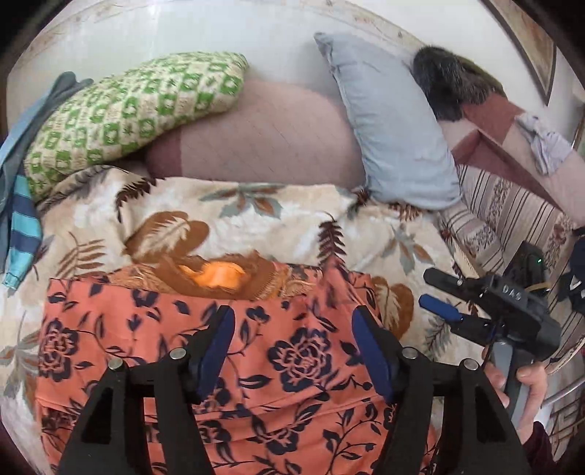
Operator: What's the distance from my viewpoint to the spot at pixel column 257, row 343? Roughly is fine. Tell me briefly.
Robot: Looks like 22 cm.
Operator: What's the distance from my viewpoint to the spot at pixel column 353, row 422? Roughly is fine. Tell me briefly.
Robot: Looks like 19 cm.
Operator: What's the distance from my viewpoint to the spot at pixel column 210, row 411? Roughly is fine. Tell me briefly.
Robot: Looks like 16 cm.
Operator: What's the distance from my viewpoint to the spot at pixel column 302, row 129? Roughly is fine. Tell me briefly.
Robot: Looks like 47 cm.
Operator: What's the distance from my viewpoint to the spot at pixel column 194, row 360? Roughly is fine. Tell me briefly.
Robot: Looks like 7 cm.
